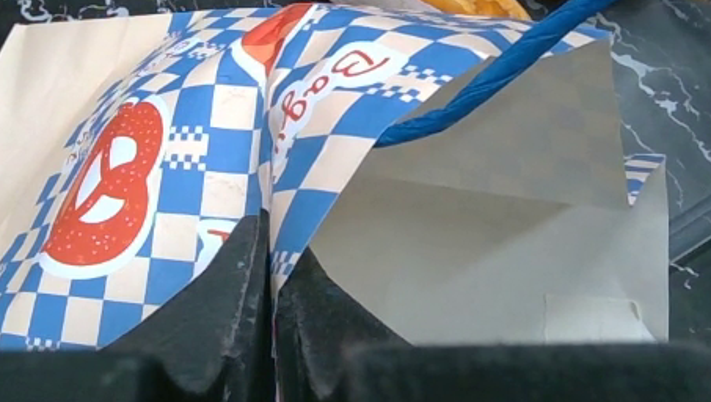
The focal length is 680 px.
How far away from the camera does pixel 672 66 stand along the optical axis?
440 millimetres

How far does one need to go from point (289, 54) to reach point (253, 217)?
0.044 metres

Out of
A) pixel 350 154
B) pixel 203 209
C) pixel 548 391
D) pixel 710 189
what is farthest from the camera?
pixel 710 189

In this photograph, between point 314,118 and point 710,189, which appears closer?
point 314,118

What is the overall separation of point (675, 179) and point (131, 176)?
34.6 centimetres

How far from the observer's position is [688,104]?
0.429m

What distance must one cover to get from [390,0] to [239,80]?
0.265 meters

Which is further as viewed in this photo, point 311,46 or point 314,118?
point 311,46

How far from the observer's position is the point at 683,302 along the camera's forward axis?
38.3cm

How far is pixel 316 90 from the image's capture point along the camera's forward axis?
14.5 cm

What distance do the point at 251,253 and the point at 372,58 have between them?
54 millimetres

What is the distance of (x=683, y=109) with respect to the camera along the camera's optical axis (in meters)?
0.428

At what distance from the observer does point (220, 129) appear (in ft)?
0.525

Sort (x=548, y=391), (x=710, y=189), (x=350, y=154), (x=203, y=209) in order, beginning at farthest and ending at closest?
(x=710, y=189) → (x=203, y=209) → (x=350, y=154) → (x=548, y=391)

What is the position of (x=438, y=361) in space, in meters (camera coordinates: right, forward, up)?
(0.004, 0.035, -0.008)

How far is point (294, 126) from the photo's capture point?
0.467 ft

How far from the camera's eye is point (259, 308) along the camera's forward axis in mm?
97

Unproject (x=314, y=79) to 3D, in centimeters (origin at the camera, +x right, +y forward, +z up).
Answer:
(-0.9, 14.9, 2.7)

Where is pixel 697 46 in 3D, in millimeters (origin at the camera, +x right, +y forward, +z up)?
(214, 445, 98)

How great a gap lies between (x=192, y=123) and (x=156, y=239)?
3.0 centimetres

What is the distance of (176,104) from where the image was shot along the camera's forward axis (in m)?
0.165

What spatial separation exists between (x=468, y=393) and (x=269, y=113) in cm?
12.9

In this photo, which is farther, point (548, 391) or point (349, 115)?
point (349, 115)
